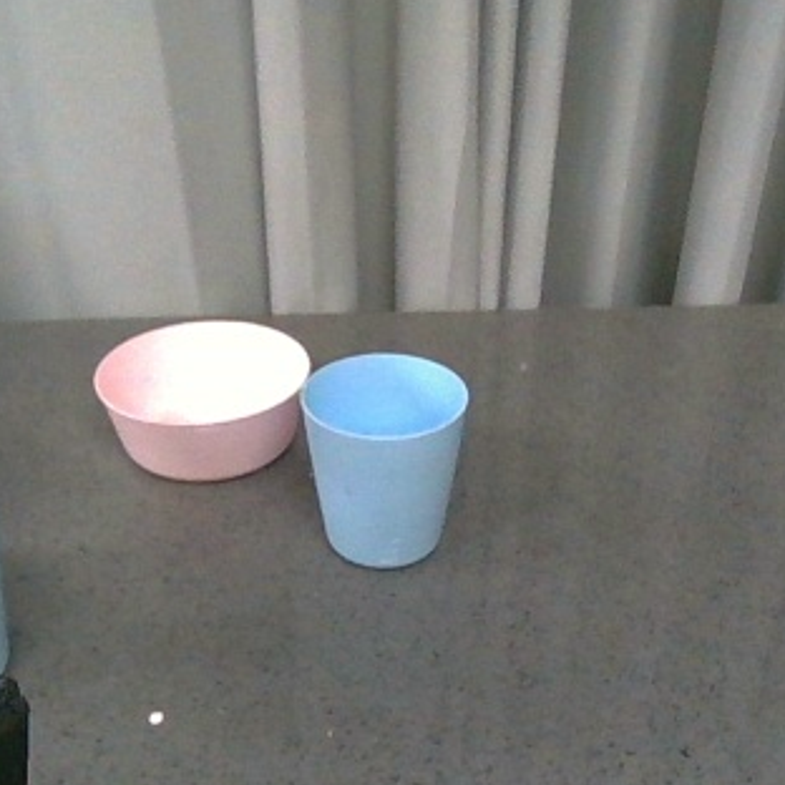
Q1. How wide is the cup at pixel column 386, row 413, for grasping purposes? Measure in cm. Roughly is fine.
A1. Around 6 centimetres.

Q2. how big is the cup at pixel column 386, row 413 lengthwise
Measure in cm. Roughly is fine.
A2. Around 10 centimetres.

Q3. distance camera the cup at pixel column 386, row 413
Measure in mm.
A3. Around 500 millimetres.

